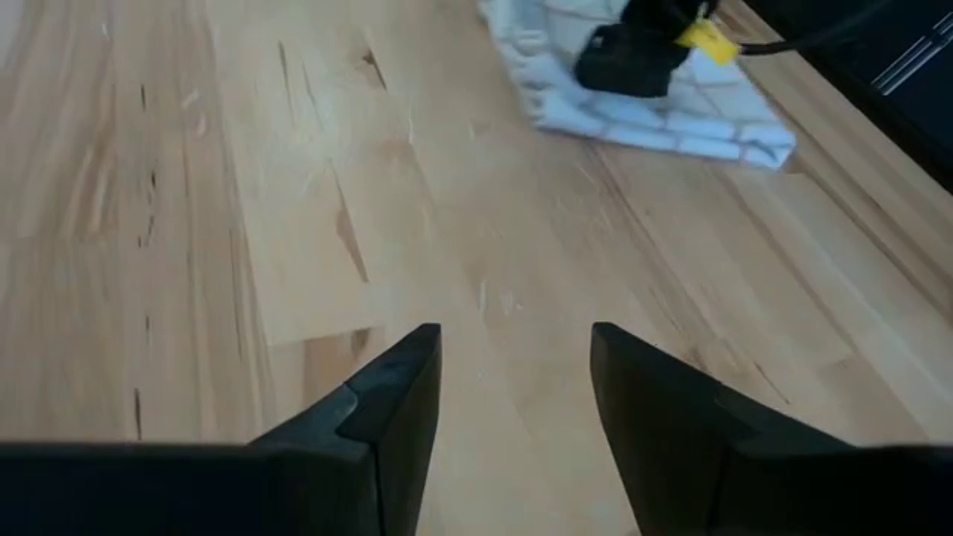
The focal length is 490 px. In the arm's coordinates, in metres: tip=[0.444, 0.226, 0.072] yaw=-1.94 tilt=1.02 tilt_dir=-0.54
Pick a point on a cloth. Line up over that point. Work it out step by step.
Cloth: pixel (712, 119)
Where the gripper would land: (442, 454)
Gap right in the image ≈ 0.196 m
Gap up in the image ≈ 0.258 m
Image right, in the arm's axes = (cos(yaw), sin(yaw)) = (cos(-1.94), sin(-1.94)) = (-0.361, -0.933)
Image up, in the arm's axes = (-sin(yaw), cos(yaw)) = (0.933, -0.361)
Move = gap right · image right + gap up · image up = 0.196 · (-0.361, -0.933) + 0.258 · (0.933, -0.361) = (0.170, -0.276) m
Target = tip + move = (0.444, 0.226) + (0.170, -0.276) = (0.614, -0.050) m
Length of the move = √(0.170² + (-0.276)²) = 0.324 m
Lined up to begin with (within 0.02 m)? 0.324 ≥ 0.02, so no
